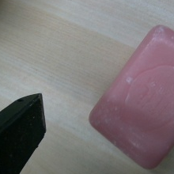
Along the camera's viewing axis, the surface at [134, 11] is 126 mm out.
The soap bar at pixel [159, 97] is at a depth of 93 mm.
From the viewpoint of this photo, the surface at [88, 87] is 139 mm away.
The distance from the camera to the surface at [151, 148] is 94 mm.
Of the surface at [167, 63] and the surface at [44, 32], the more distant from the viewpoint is the surface at [44, 32].
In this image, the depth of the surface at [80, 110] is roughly 142 mm.
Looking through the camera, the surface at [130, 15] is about 127 mm away.
